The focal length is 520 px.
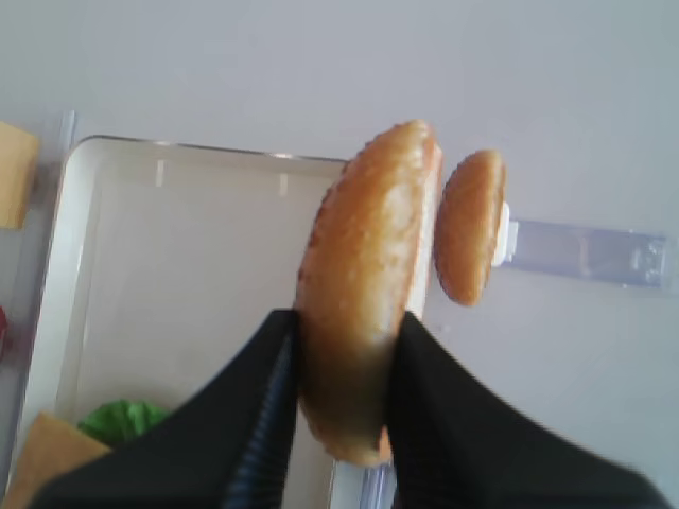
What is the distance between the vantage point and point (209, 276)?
1.283ft

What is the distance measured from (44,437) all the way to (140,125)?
238 mm

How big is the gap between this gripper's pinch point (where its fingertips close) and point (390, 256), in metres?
0.030

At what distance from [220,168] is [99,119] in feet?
0.370

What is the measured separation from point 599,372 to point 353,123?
23.3 cm

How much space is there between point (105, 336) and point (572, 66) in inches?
15.45

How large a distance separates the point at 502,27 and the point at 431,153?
280mm

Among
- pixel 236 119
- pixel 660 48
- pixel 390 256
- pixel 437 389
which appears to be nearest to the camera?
pixel 437 389

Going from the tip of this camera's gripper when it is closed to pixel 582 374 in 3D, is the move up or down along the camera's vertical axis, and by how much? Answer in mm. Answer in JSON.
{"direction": "down", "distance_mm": 62}

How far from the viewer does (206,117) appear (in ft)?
1.310

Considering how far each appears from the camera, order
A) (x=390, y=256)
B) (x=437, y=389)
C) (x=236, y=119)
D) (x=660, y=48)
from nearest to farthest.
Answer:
1. (x=437, y=389)
2. (x=390, y=256)
3. (x=660, y=48)
4. (x=236, y=119)

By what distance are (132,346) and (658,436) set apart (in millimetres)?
369

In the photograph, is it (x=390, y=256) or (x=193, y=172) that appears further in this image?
(x=193, y=172)

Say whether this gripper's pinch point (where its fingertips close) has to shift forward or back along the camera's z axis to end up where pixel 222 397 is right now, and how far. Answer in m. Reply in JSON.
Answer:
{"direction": "back", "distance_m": 0.042}

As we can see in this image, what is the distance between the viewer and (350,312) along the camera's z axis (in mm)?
104

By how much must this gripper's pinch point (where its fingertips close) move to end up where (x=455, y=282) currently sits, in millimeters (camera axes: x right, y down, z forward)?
(62, -1, 161)

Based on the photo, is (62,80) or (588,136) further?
(62,80)

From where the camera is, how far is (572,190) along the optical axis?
342 millimetres

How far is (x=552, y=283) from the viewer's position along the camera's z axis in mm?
341

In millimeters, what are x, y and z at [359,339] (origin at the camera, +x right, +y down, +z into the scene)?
(3, 21, 104)

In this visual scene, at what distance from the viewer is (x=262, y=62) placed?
0.393m

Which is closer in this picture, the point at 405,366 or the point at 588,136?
the point at 405,366

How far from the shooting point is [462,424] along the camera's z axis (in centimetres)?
7.2

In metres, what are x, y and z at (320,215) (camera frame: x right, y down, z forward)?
(-0.005, -0.005, 0.117)

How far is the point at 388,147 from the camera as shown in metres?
0.114

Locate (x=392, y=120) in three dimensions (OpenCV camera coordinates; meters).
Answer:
(0.035, -0.084, 0.369)

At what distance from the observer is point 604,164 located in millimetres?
338
